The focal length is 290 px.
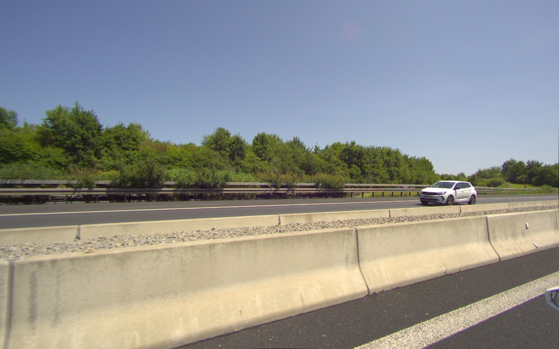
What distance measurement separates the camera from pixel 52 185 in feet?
48.5

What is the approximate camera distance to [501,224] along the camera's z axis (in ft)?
19.6

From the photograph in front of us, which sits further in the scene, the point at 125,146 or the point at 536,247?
the point at 125,146

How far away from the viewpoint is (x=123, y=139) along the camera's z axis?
130 ft

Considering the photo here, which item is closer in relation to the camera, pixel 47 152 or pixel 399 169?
pixel 47 152

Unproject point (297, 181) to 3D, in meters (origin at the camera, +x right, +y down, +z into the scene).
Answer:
(1.23, 0.39, 22.12)

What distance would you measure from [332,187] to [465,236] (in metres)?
18.3

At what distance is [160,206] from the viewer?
43.8 ft

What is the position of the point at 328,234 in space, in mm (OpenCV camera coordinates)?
(597, 703, 3627)

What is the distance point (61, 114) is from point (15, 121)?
1109cm

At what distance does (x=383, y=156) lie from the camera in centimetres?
7782

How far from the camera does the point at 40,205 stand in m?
12.4

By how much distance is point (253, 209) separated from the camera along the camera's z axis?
13.1m

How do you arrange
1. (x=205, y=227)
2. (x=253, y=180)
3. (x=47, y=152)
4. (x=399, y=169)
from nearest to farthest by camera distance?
1. (x=205, y=227)
2. (x=253, y=180)
3. (x=47, y=152)
4. (x=399, y=169)

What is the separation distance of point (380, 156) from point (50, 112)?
70072mm

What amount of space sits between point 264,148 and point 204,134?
571 inches

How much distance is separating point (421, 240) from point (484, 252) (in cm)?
175

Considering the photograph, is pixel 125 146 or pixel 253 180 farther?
pixel 125 146

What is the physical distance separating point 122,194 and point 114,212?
20.4 ft

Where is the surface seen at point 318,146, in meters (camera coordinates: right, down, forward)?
(8.51, -6.79, 66.77)

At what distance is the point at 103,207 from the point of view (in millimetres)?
12413

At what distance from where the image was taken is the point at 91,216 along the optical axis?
1003 cm

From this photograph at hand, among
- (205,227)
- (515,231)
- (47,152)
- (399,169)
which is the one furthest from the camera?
(399,169)
